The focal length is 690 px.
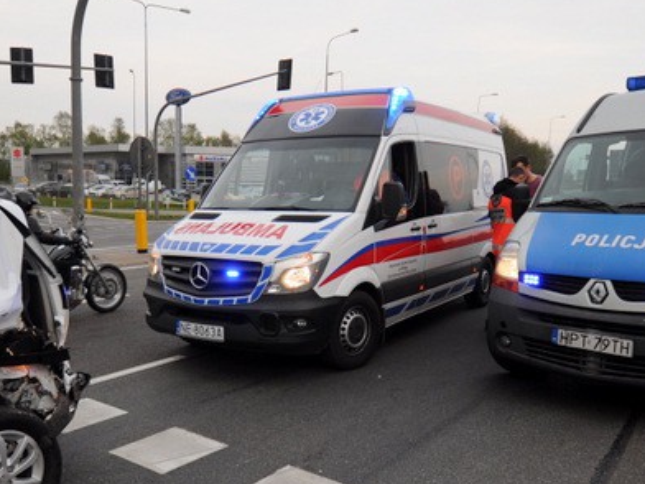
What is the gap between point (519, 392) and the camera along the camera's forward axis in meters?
5.54

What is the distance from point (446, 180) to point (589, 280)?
330 centimetres

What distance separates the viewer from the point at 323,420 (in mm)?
4882

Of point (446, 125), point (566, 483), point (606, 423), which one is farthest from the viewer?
point (446, 125)

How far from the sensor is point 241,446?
14.3 ft

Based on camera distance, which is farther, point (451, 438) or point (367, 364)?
point (367, 364)

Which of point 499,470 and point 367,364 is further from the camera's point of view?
point 367,364

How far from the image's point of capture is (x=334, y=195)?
250 inches

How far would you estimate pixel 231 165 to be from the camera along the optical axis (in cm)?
721

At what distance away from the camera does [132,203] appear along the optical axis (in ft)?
172

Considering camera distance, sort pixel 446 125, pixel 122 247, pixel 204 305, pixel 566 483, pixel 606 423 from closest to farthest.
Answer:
pixel 566 483 → pixel 606 423 → pixel 204 305 → pixel 446 125 → pixel 122 247

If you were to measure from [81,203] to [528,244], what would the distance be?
1047 centimetres

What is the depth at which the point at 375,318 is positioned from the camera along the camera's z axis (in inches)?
252

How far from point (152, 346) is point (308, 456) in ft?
10.8

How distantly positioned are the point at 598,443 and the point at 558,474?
25.2 inches

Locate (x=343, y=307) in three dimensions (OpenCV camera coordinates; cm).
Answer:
(17, 57, 590)

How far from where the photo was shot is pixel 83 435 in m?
4.51

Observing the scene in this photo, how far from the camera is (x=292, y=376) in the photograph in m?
5.97

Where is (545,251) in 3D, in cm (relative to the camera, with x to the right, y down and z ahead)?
(160, 8, 502)

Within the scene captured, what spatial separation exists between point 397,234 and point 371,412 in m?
2.12

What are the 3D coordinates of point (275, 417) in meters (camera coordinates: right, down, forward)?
(-0.35, 1.29, 4.94)

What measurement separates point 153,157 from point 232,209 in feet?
55.1

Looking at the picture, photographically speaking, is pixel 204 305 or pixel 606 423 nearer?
pixel 606 423
